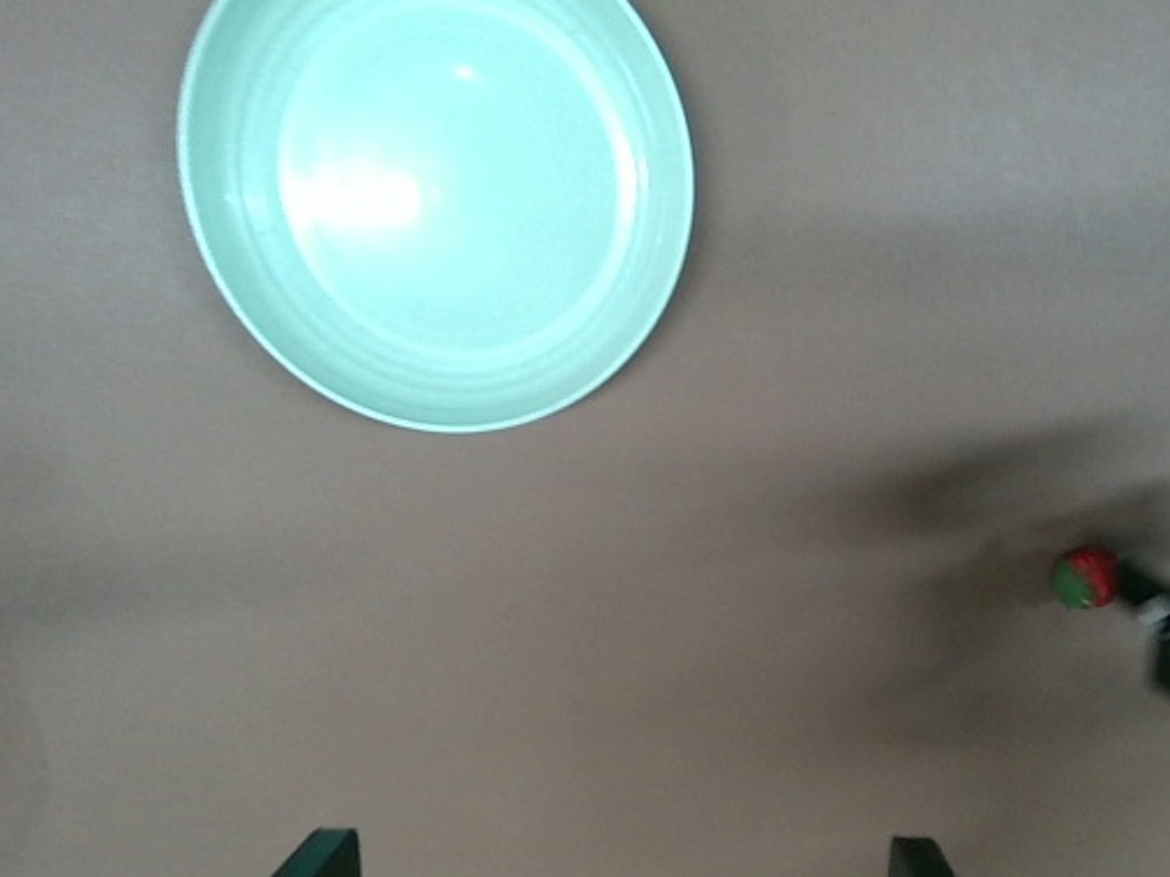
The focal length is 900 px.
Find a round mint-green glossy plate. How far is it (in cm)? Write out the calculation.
Location: (437, 174)
Opposite edges: (188, 207), (691, 207)
Span in the image = 691 - 188 = 503 px
Actual span ~ 19.8 cm
Depth = focal length * actual span / span in the image = 900 * 19.8 / 503 = 35.4 cm
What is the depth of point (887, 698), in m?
0.488
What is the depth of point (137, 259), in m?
0.371
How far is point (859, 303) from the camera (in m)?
0.414
